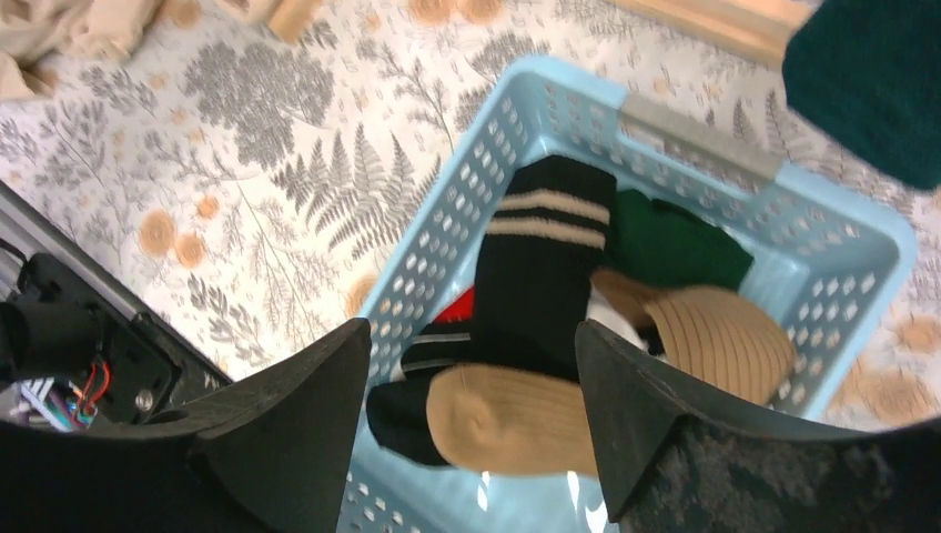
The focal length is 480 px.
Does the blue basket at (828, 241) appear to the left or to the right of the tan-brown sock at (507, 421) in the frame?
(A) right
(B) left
(A)

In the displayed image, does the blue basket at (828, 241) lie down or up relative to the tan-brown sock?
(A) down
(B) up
(B)

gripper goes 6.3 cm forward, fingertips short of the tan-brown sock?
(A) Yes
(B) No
(B)

